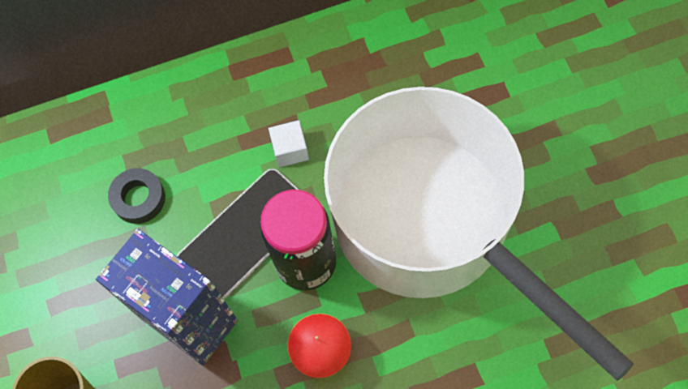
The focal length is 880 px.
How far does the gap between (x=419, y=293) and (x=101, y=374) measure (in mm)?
352

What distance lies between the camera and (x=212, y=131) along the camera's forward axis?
1.039 meters

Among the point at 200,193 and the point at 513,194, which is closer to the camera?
the point at 513,194

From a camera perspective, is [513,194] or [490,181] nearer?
[513,194]

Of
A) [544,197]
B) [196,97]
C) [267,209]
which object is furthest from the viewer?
[196,97]

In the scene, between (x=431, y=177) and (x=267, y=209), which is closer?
(x=267, y=209)

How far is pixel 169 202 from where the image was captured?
39.74 inches

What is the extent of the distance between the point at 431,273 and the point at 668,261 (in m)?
0.286

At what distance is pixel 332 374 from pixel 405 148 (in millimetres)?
276

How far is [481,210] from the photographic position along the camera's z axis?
3.227 feet

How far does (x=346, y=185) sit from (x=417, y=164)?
0.281ft

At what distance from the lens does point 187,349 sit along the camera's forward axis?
0.860 m

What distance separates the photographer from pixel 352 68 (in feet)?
3.482

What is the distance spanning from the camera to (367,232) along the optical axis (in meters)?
0.981

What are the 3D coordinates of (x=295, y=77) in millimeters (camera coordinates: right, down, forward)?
(-58, -141, 1060)

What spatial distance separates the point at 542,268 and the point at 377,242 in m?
0.182

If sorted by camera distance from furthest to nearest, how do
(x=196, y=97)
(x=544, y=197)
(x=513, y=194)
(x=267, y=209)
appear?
1. (x=196, y=97)
2. (x=544, y=197)
3. (x=513, y=194)
4. (x=267, y=209)

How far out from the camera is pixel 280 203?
2.784ft

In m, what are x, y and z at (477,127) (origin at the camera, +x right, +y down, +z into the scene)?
(0.144, -0.072, 0.948)

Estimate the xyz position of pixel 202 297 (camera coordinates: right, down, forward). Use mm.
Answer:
(-131, 96, 812)

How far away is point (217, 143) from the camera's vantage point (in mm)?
1034

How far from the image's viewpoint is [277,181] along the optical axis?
1.003 meters

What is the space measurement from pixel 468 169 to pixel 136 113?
400 mm
